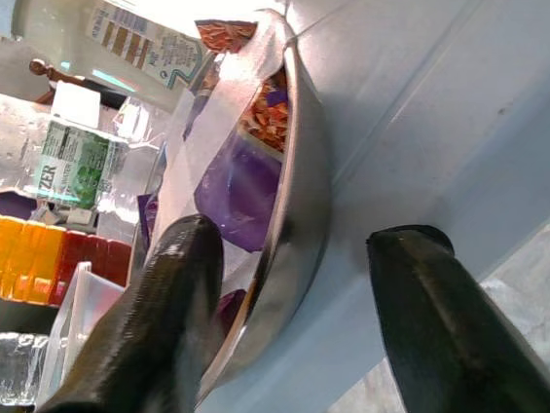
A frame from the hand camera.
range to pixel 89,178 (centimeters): 25.9
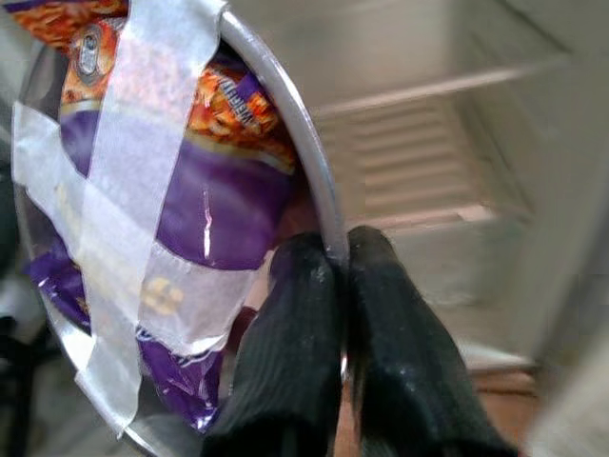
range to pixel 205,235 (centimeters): 9.8
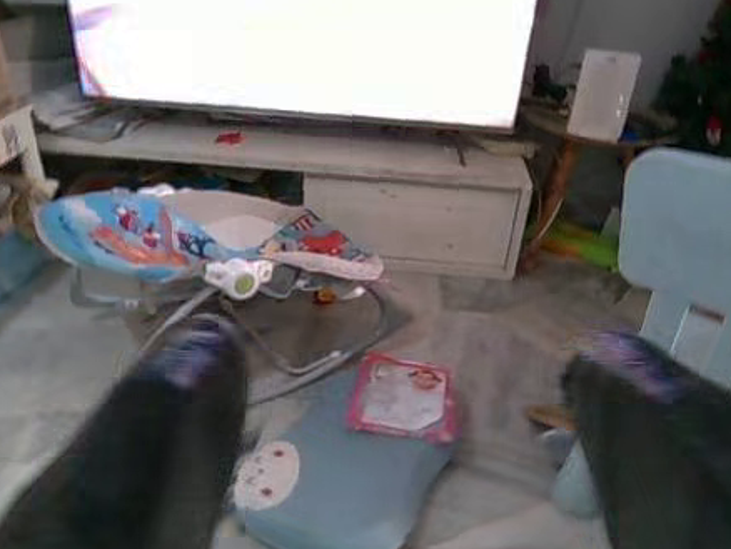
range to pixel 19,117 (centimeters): 154.2
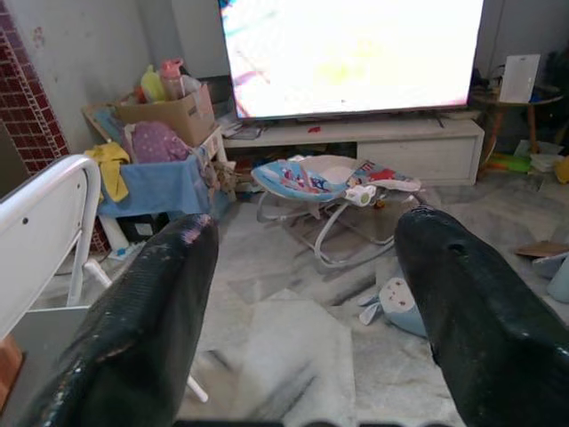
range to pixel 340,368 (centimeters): 98.4
